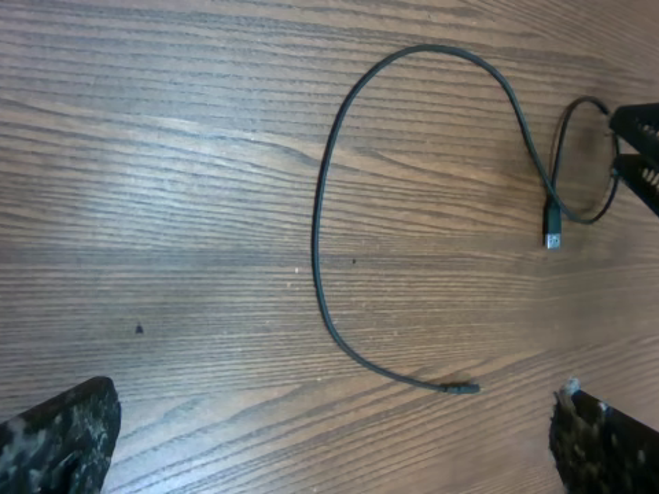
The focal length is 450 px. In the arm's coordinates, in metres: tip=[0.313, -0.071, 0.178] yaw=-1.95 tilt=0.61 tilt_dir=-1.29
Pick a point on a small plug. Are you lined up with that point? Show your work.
Small plug: pixel (551, 210)
Spot straight below the gripper: (181, 277)
Gap right in the picture ≈ 0.321 m
Gap up in the picture ≈ 0.042 m
Picture right, in the arm's axes = (cos(yaw), sin(yaw)) = (cos(-1.95), sin(-1.95)) = (-0.370, -0.929)
Picture up, in the arm's axes = (-sin(yaw), cos(yaw)) = (0.929, -0.370)
Move = gap right · picture right + gap up · picture up = 0.321 · (-0.370, -0.929) + 0.042 · (0.929, -0.370) = (-0.080, -0.314) m
Goal = tip + move = (0.313, -0.071) + (-0.080, -0.314) = (0.233, -0.385) m
Length of the move = √((-0.080)² + (-0.314)²) = 0.324 m
Lined up (within 0.02 m)? 0.324 ≥ 0.02, so no
